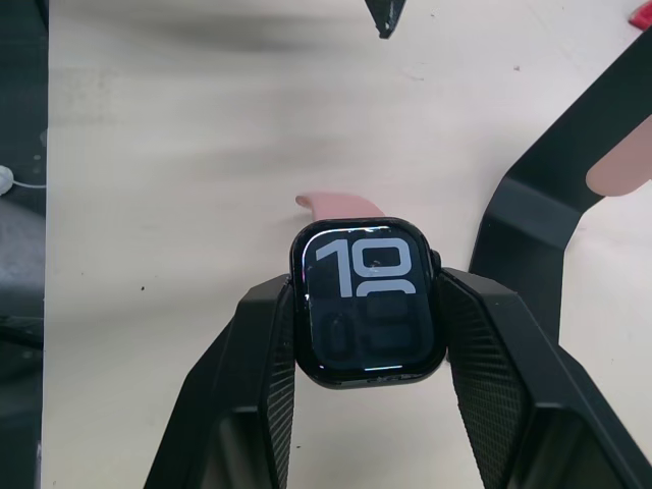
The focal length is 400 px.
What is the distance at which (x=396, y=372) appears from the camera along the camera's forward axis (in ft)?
0.281

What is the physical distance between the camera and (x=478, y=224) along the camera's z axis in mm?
235

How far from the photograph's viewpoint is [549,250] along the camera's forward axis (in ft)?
0.755

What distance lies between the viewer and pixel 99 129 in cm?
21.3

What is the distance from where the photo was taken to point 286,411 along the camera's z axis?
75 millimetres

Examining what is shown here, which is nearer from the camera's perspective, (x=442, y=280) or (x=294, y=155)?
(x=442, y=280)

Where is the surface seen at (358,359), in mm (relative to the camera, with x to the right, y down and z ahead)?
(7, 25, 86)

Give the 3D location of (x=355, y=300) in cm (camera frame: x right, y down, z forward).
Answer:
(0.6, 1.4, 9.2)

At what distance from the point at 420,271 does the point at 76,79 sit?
9.15 inches

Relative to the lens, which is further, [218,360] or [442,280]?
[442,280]

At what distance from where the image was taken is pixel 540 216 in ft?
0.773

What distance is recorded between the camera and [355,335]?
88 mm

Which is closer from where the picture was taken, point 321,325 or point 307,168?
point 321,325

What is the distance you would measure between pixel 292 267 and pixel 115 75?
208mm

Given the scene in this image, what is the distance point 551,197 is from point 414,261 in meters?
0.180

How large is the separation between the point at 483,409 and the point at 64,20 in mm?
303

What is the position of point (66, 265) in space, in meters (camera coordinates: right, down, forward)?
(-0.114, 0.011, 0.173)

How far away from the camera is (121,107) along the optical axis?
8.81 inches

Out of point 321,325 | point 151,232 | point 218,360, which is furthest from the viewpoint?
point 151,232

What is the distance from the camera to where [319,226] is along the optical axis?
99 mm

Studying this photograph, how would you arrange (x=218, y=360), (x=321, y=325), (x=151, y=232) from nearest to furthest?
1. (x=218, y=360)
2. (x=321, y=325)
3. (x=151, y=232)

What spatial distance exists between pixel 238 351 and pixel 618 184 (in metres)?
0.187

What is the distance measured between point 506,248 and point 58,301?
22.2 centimetres
